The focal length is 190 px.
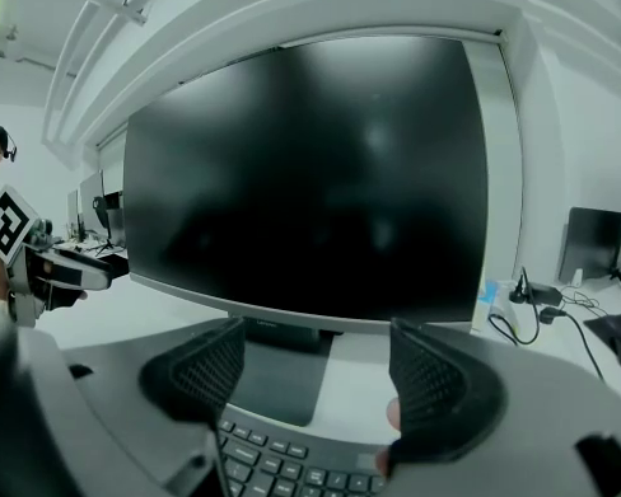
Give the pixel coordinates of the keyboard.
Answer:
[283,479]

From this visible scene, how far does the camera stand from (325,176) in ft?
0.57

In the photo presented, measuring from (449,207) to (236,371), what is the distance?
0.656 feet

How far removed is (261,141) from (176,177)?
14.1 centimetres

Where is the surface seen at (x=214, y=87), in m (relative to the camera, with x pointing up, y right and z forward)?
(0.203, -0.126, 0.181)

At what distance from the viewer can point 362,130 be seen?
0.15 meters

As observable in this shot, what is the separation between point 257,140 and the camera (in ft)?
0.60

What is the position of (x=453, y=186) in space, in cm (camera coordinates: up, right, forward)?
(5.4, 13.0, 14.4)

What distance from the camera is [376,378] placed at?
0.26 metres

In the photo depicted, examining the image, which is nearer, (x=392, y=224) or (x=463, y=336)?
(x=463, y=336)

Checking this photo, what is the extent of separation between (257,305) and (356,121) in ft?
0.74

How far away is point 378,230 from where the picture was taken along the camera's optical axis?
0.17m

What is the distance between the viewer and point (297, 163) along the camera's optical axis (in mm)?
177

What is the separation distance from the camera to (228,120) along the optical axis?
0.610ft

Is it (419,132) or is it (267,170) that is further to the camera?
(267,170)

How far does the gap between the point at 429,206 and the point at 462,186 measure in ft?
0.12

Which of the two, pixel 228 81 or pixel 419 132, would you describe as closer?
pixel 419 132

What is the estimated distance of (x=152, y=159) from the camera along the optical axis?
231 millimetres
